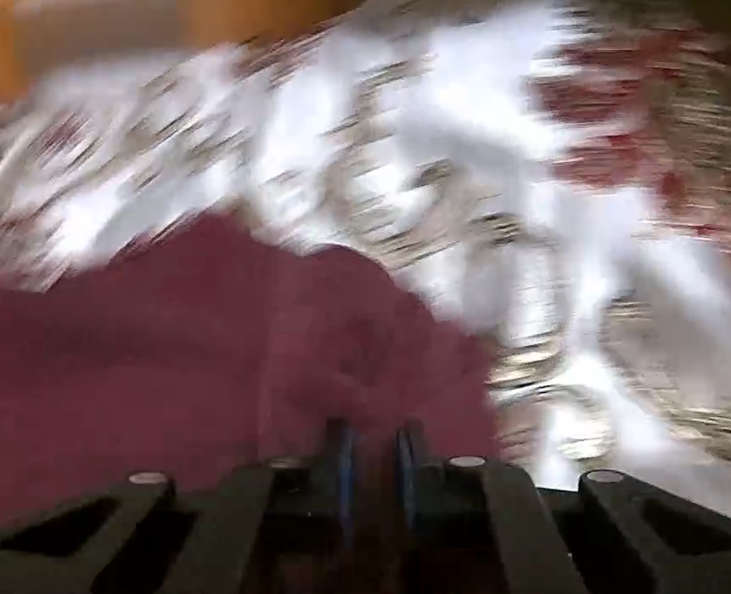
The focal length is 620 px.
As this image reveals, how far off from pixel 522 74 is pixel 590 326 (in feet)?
0.431

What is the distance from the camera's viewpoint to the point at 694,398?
0.198m

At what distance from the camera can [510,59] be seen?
287mm

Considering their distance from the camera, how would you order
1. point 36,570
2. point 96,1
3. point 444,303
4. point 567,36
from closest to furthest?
1. point 36,570
2. point 444,303
3. point 567,36
4. point 96,1

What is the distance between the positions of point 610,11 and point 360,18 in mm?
161

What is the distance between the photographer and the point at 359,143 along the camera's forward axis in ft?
1.007

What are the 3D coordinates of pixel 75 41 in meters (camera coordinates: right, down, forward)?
(-0.228, -0.199, 0.428)

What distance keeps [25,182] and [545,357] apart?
31.6 centimetres

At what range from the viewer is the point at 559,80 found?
0.266 m

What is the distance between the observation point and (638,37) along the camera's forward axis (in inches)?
10.68

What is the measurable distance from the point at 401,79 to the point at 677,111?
143 millimetres

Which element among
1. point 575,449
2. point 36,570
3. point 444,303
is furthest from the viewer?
point 444,303

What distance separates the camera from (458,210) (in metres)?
0.264

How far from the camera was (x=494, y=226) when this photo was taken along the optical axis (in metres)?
0.251

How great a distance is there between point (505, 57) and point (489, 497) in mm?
256

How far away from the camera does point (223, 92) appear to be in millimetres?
380

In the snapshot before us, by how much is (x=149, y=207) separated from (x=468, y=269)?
0.166 metres

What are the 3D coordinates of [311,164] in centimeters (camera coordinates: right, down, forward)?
(-2.7, -6.6, 30.7)

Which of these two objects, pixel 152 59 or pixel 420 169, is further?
pixel 152 59

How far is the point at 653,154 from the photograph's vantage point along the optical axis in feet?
0.808

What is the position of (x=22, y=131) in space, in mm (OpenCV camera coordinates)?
(-244, -117, 390)

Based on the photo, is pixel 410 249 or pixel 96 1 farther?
pixel 96 1
